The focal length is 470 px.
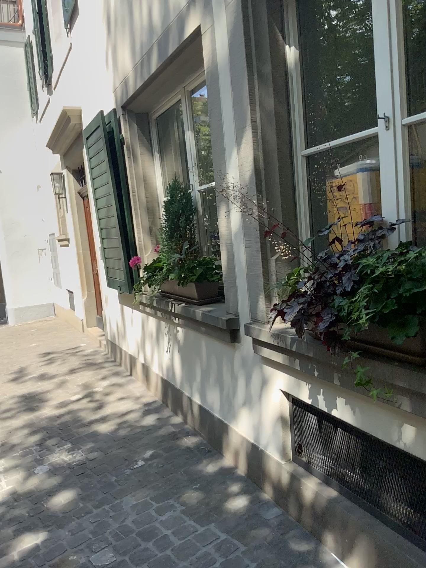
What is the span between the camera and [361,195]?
95.7 inches

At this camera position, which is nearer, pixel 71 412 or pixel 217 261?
pixel 217 261

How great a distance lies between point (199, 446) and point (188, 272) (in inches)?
43.4

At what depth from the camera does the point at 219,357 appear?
2.77 m

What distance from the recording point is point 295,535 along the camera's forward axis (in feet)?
6.80

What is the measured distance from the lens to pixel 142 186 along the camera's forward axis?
13.1ft

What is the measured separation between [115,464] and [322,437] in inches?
57.8

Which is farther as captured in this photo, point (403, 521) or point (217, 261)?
point (217, 261)

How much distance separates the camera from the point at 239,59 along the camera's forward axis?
2121mm

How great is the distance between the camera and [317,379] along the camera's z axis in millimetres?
1882

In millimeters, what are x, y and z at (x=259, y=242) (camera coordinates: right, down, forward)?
(215, -191, 2229)

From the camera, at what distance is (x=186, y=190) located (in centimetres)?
332

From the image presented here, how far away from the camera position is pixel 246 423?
2543mm

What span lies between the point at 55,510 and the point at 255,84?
2.35m

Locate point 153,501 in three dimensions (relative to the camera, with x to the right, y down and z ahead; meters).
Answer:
(-0.32, 1.14, 2.46)

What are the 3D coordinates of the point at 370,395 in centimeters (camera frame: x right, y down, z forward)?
(54, 39, 162)

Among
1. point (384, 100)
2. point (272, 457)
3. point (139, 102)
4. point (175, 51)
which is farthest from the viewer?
point (139, 102)

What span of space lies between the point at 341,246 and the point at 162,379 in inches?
95.6

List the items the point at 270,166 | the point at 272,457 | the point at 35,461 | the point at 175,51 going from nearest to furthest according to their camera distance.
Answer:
the point at 270,166
the point at 272,457
the point at 175,51
the point at 35,461

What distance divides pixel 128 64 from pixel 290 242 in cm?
229

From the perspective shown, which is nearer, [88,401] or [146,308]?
[146,308]

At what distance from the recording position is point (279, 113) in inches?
83.5

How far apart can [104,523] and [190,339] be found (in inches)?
48.7
